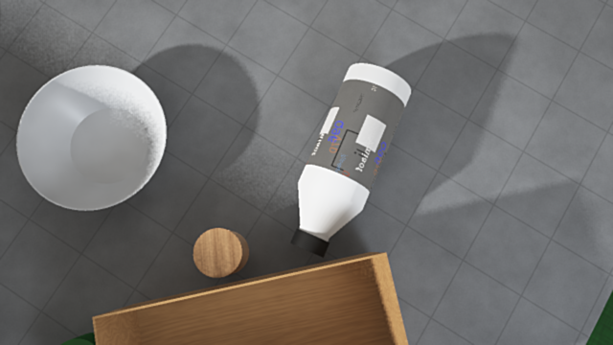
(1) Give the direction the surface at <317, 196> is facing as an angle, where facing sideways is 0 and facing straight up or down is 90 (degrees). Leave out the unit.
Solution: 56
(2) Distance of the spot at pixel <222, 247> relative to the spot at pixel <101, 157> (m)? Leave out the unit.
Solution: 0.151
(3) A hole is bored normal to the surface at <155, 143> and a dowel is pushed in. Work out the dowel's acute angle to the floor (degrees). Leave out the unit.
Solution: 40
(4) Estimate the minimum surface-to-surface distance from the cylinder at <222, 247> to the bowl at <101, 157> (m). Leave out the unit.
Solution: 0.065
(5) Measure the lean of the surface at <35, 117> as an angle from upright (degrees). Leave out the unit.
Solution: 32
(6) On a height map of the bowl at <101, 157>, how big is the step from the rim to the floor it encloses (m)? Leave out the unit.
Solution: 0.035
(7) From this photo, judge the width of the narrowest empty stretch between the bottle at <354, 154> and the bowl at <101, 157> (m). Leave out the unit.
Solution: 0.115
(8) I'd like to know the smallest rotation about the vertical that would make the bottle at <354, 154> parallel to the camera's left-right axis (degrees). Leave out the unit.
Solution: 66
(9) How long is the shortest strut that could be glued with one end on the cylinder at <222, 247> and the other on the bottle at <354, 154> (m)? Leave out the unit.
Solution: 0.038
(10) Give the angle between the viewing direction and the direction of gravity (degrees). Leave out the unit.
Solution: 10
